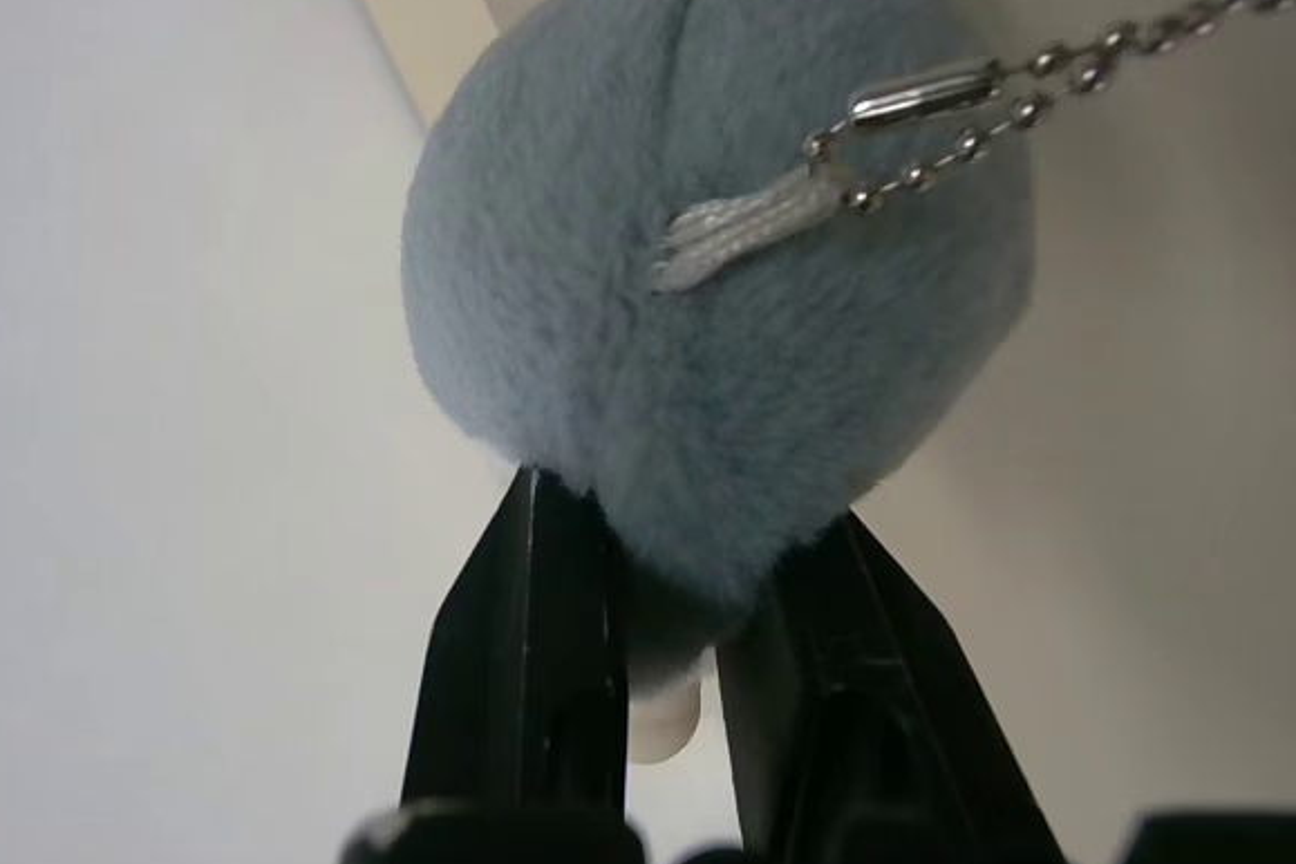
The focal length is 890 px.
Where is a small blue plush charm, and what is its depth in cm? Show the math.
Position in the image: (656, 305)
Edge pixels: (475, 433), (904, 128)
Apparent span = sqrt((904 - 475)^2 + (433 - 128)^2) = 526 px
Real span: about 4.1 cm
Distance = focal length * real span / apparent span = 890 * 4.1 / 526 = 6.9 cm
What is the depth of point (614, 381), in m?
0.068
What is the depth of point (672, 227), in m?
0.067
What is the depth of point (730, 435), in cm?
6.6
